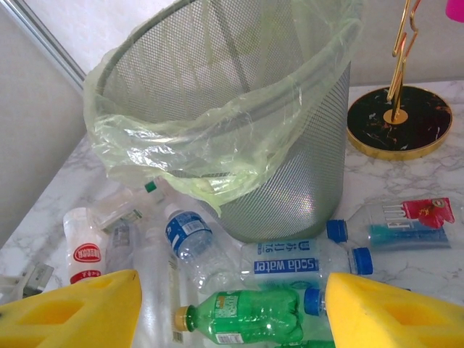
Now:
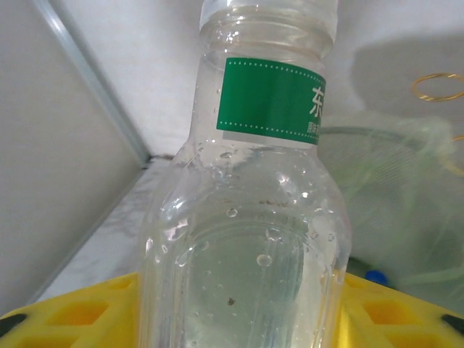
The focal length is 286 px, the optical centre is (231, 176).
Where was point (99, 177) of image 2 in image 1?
[53, 124]
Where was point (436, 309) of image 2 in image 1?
on the gripper
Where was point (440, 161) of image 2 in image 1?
out of view
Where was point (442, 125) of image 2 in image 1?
out of view
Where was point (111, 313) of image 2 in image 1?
on the gripper
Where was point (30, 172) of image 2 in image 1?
out of view
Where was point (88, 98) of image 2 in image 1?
[21, 41]
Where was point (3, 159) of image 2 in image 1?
out of view
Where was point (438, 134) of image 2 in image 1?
out of view
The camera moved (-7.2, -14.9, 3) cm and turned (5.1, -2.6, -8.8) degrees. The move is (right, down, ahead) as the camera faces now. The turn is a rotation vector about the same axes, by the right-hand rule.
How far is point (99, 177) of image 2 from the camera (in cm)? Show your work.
Match in image 1: (53, 124)
Lens distortion: small
Corrected for the turn = (53, 124) rotated by (-5.1, 2.6, 8.8) degrees = (81, 126)
Parallax in y = 126 − 177 = -51 px
Pixels from centre = 126 − 176 = -50 px
Depth = (focal length × move down − pixels from centre × move ahead) / parallax = (286 × (-14.9) − (-50) × 3) / (-51) = (-4261.4 − (-150)) / (-51) = -4111.4 / (-51) = 80.6 cm
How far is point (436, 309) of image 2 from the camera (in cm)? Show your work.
Match in image 1: it moves with the camera, so can't triangulate
Depth by eye ≈ 6.6 cm
